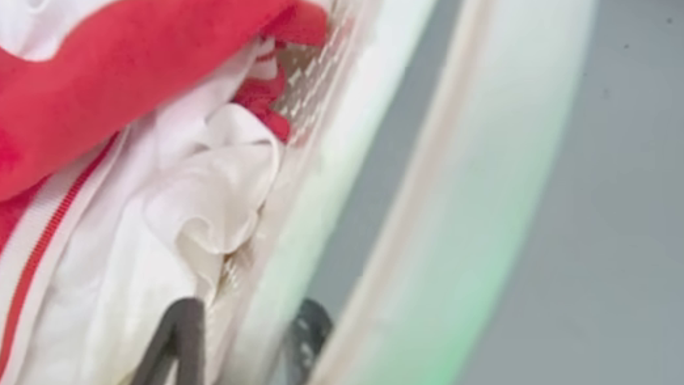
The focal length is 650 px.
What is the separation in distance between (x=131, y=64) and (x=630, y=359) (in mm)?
217

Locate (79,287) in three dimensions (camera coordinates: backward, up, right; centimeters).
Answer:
(-16.8, -2.6, -7.2)

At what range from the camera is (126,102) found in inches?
6.87

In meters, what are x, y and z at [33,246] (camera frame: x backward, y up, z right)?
(-0.170, -0.014, -0.086)

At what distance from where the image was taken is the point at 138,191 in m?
0.17

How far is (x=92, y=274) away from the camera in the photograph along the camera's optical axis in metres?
0.17

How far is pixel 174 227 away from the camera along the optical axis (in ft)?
0.54

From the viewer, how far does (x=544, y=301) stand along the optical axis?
0.853 feet

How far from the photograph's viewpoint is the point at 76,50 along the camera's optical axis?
0.17 metres

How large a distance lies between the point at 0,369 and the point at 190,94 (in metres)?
0.09

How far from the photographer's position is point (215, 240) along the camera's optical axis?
16.4 cm

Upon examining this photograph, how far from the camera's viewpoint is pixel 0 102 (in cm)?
16.9

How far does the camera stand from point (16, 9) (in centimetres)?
17.9

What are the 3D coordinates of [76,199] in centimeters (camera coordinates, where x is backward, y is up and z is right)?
(-17.6, -0.1, -7.5)
